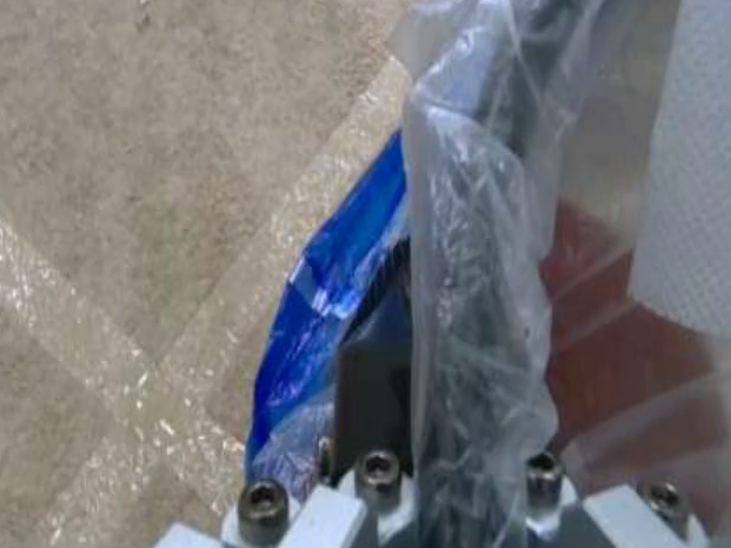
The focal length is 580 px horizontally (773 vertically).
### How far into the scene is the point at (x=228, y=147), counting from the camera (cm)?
Around 52.9 centimetres.

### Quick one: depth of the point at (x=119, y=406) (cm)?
I'd say 41.0 centimetres.

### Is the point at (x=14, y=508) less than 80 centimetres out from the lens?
Yes

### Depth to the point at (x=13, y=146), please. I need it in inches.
It's about 18.6 inches away.

